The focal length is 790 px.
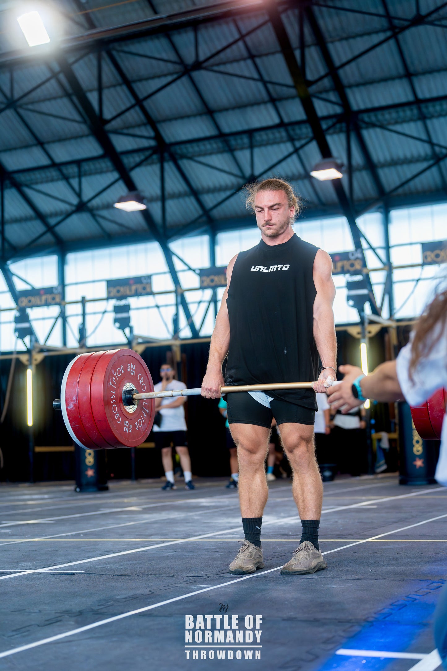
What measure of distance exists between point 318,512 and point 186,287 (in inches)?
518

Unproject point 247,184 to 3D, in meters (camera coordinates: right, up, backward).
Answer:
(0.12, 0.74, -3.91)

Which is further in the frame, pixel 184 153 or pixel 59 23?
pixel 184 153

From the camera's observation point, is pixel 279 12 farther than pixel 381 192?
No

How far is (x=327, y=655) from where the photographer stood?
179cm

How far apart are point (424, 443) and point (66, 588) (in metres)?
6.18

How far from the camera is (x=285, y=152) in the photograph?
47.3 ft

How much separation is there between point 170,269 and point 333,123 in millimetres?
4401

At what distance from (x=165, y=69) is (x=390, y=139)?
410 cm

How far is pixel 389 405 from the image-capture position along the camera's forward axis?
38.0 feet

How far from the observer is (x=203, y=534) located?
4.21 metres

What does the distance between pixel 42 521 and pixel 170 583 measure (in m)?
2.95

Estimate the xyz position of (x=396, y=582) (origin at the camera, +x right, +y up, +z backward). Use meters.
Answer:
(0.57, -0.82, -2.62)

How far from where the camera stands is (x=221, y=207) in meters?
15.7

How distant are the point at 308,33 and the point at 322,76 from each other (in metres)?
1.21

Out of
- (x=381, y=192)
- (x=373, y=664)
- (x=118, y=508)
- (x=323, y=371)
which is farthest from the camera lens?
(x=381, y=192)

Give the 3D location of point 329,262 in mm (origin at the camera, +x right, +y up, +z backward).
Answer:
(424, 292, -3164)

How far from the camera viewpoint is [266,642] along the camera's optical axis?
1.91 metres

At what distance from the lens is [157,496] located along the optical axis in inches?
307

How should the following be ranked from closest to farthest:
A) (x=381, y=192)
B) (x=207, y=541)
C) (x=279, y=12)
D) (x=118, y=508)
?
(x=207, y=541) < (x=118, y=508) < (x=279, y=12) < (x=381, y=192)

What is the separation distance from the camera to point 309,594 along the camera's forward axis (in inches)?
96.1

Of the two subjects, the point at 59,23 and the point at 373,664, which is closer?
the point at 373,664

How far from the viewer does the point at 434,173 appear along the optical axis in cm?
1428
